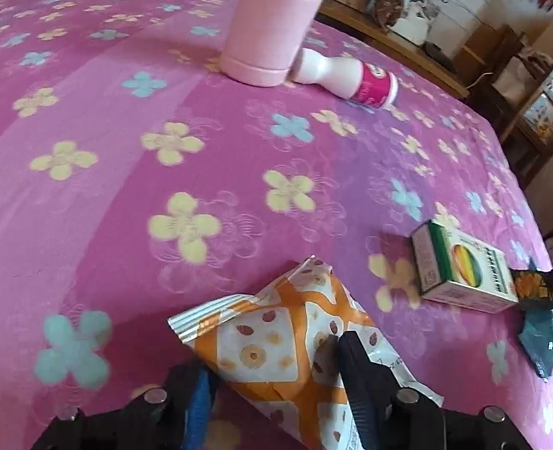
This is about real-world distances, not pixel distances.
**What's the length of the vector from the point at (109, 126) to the point at (319, 380)?**
7.7 in

**Is the point at (83, 286) set back farther from the camera than the point at (117, 218)?**
no

**Depth of the point at (498, 102) minus depth of the point at (109, 126)?**
36.9 in

